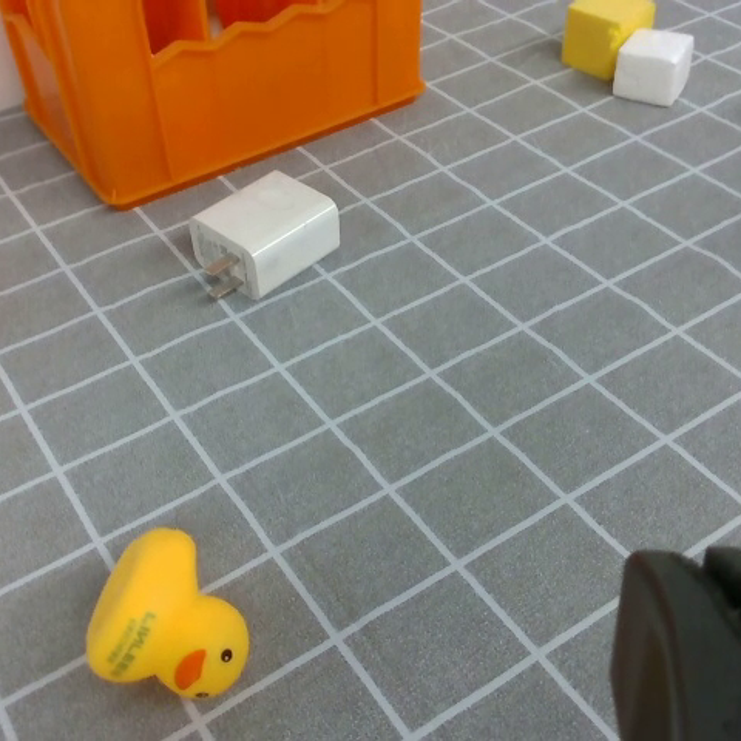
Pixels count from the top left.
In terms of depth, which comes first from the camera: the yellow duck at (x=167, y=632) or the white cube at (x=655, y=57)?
the yellow duck
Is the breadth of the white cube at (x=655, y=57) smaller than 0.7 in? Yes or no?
no
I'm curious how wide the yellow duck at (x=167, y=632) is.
approx. 1.7 in
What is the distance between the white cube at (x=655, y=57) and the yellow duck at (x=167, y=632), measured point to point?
approx. 16.4 in
